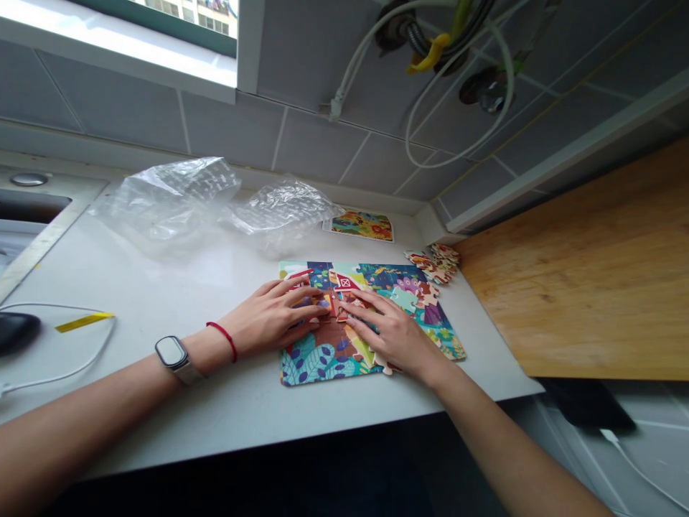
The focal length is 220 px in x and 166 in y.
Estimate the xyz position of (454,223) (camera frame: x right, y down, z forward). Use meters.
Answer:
(0.249, -0.107, 0.534)

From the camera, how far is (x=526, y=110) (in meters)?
0.398

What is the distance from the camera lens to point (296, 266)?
1.265 feet

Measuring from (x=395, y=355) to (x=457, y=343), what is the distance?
7.00 inches

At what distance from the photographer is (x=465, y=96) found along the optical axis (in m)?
0.351

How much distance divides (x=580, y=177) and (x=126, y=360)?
74.5cm

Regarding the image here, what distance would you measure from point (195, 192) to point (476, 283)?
59.1 centimetres

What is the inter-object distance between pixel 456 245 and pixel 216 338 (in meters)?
0.566

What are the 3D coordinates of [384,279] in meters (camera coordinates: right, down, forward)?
(0.076, 0.054, 0.451)

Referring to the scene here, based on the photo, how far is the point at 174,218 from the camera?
307 mm

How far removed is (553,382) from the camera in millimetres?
547

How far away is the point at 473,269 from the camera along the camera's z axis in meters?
0.546

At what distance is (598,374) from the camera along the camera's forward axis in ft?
1.239

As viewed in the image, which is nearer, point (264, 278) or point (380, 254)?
point (264, 278)

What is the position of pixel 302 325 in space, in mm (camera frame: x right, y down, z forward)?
(-59, 123, 310)

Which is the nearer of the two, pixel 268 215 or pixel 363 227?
pixel 268 215

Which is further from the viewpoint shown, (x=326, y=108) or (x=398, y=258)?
(x=398, y=258)

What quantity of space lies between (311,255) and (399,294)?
0.195 m

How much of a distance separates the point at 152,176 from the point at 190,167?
5.3cm

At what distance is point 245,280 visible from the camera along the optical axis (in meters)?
0.332

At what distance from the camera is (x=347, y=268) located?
42.8cm
